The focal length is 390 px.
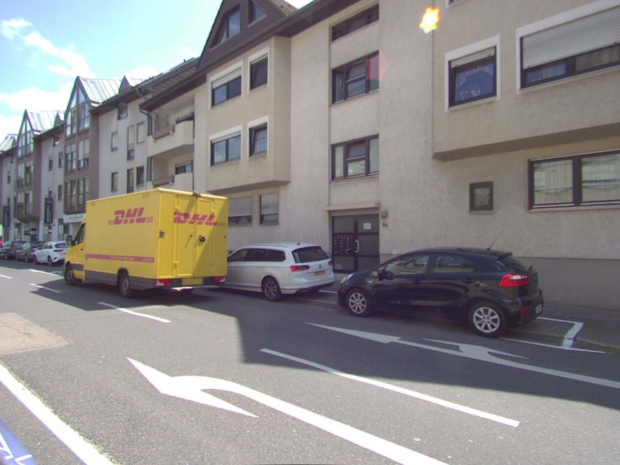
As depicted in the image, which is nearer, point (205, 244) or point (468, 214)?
point (205, 244)

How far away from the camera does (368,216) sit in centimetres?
1310

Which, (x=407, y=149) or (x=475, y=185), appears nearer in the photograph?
(x=475, y=185)

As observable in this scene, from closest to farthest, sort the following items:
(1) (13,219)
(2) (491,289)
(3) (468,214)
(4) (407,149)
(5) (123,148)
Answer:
1. (2) (491,289)
2. (3) (468,214)
3. (4) (407,149)
4. (5) (123,148)
5. (1) (13,219)

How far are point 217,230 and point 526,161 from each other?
797 cm

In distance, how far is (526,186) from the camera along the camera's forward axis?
9695 mm

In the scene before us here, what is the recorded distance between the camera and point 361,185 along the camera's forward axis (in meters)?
13.2

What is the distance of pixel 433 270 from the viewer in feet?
23.9

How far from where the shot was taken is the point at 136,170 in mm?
25082

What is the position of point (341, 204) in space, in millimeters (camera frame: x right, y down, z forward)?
(1127, -969, 13774)

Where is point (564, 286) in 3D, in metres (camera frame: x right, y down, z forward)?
(5.93, 1.24, 9.21)

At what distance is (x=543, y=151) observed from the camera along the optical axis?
9463 millimetres

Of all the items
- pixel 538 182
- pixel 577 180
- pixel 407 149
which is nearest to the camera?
pixel 577 180

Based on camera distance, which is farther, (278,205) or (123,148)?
(123,148)

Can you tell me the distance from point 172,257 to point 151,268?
542 millimetres

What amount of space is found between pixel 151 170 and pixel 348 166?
1527 cm

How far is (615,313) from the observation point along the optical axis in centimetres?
842

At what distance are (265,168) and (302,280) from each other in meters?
7.04

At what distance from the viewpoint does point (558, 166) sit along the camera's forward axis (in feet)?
31.6

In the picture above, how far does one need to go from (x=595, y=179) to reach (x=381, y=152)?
18.5 feet

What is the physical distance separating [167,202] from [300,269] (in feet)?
11.8

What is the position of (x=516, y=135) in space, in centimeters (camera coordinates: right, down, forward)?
(491, -223, 934)

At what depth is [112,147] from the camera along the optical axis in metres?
27.1
